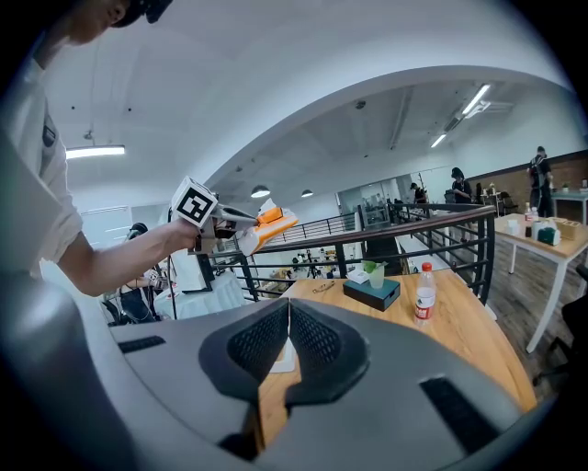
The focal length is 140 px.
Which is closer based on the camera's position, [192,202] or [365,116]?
[192,202]

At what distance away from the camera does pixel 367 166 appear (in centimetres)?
537.6

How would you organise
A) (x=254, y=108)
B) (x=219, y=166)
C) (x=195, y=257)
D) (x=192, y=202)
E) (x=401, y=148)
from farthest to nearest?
(x=401, y=148)
(x=219, y=166)
(x=254, y=108)
(x=195, y=257)
(x=192, y=202)

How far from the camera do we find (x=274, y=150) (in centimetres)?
410.9

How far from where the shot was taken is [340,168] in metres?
5.906

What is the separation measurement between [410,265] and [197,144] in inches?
263.92

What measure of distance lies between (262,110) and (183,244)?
1.650 metres

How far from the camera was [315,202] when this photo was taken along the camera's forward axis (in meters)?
6.856

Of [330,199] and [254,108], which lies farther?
[330,199]

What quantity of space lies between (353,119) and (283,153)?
8.048 feet

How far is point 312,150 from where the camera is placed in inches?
180.08

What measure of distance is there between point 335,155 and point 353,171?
1205mm

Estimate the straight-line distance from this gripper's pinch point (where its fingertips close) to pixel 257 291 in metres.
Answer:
1.938

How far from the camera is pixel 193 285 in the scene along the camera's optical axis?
3.542ft

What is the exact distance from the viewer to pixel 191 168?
2216mm

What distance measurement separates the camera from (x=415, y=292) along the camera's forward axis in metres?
0.495

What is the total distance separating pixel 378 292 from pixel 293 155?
5169 millimetres

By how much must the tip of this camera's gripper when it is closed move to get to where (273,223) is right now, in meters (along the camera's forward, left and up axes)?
(0.276, 0.046, 0.078)

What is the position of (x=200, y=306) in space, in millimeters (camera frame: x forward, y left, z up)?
(1028, 823, -673)

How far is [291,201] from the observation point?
24.274ft

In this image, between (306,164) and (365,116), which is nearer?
(365,116)

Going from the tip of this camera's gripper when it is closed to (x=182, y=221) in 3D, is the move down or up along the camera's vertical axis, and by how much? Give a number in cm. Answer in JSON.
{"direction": "up", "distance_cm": 7.6}

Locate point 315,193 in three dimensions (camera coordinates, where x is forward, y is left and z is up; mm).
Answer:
(6765, -1166, 1924)

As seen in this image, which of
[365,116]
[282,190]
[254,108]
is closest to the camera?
[254,108]

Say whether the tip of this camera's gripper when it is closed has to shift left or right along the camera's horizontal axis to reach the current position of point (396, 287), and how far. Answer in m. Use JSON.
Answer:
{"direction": "right", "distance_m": 0.469}

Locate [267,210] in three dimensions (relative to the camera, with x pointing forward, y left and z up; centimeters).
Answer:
(39.4, 7.1, 6.3)

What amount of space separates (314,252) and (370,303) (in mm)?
7462
